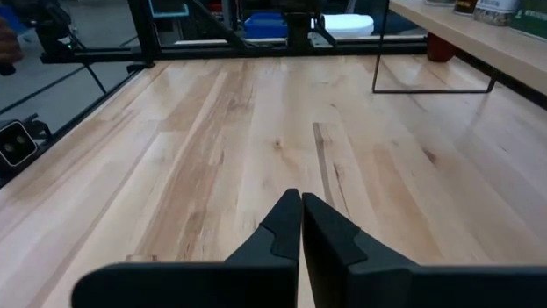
How far back from the lens is pixel (x=219, y=200) (metres)? A rough figure will do.
0.29
Is pixel (x=187, y=91) farther from the camera than pixel (x=52, y=38), or is it the other way around?
pixel (x=52, y=38)
Along the viewing direction, how far away is pixel (x=265, y=196) (metres)? A rough figure will do.
0.30
From where the camera stands, is pixel (x=212, y=148) or pixel (x=53, y=250) closer?
pixel (x=53, y=250)
Tell me how far into the scene pixel (x=218, y=253) sits, measured from the camera. Answer in metres. A rough figure will do.
0.24
Let me check the distance from pixel (x=52, y=38) to pixel (x=218, y=253). Answer in metres. A rough figure will do.
0.76
